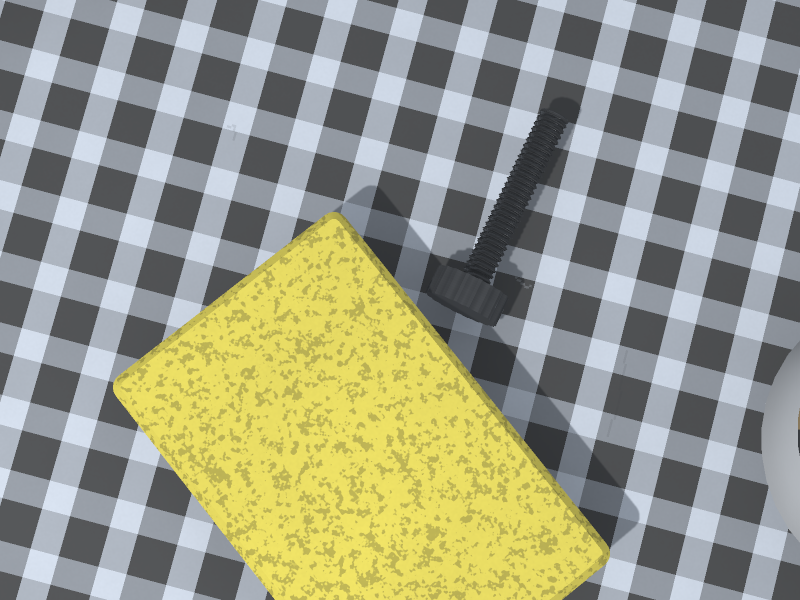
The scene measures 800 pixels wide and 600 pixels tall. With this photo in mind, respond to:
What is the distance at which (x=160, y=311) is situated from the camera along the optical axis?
482 mm

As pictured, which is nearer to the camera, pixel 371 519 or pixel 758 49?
pixel 371 519

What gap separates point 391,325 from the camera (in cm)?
45.7

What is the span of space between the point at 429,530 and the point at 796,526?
9.1 cm

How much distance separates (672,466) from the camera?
0.481 meters

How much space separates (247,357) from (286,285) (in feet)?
0.063

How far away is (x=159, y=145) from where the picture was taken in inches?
19.19

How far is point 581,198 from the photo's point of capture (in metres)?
0.488

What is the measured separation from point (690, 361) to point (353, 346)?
8.8cm

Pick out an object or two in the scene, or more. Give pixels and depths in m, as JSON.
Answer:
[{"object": "sponge", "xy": [353, 441], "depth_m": 0.453}]

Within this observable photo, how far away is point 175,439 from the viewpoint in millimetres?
452

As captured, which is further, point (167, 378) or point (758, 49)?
point (758, 49)

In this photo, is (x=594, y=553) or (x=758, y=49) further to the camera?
(x=758, y=49)

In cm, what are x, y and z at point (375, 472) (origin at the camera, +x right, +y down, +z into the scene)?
(-0.6, 4.0, 45.2)

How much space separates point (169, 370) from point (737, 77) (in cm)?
16.3

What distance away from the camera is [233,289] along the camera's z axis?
0.458 meters

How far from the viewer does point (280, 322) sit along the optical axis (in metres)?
0.456

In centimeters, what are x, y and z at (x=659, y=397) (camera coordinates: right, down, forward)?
(6.5, 2.4, 48.3)
